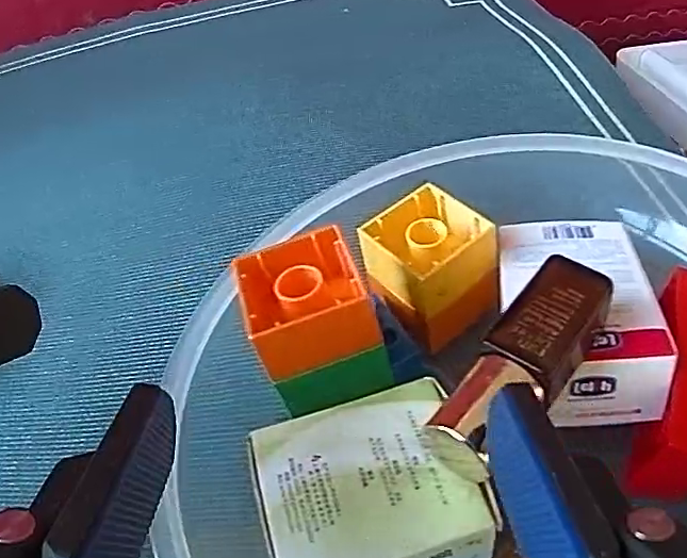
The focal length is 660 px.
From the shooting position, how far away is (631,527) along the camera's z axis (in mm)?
77

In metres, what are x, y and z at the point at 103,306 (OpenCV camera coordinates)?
(-0.102, 0.013, 0.269)

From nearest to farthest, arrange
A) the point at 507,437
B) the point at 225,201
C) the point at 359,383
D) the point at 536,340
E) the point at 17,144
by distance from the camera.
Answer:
the point at 507,437 < the point at 536,340 < the point at 359,383 < the point at 225,201 < the point at 17,144

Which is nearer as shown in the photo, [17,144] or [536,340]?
[536,340]

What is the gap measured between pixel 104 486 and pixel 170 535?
81 mm

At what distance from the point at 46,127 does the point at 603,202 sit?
0.345 metres

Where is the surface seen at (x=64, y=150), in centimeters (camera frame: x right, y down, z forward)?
(-17.1, -7.6, 37.1)

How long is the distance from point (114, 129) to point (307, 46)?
0.142 metres

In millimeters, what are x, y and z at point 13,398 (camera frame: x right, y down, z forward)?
(-131, 50, 237)

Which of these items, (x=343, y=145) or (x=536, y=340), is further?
(x=343, y=145)

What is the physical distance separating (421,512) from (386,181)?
5.16 inches

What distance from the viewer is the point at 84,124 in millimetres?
392

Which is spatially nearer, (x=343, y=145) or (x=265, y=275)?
(x=265, y=275)

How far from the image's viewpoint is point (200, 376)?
0.637 ft

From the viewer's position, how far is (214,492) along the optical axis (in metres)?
0.174

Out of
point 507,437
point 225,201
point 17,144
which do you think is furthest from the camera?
point 17,144

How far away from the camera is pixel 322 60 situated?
405 mm

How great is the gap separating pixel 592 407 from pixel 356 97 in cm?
25.0

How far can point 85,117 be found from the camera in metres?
0.397

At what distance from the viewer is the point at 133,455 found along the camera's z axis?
96 mm

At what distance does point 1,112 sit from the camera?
42.7 cm

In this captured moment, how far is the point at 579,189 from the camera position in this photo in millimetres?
237

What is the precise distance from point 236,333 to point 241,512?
0.059 metres
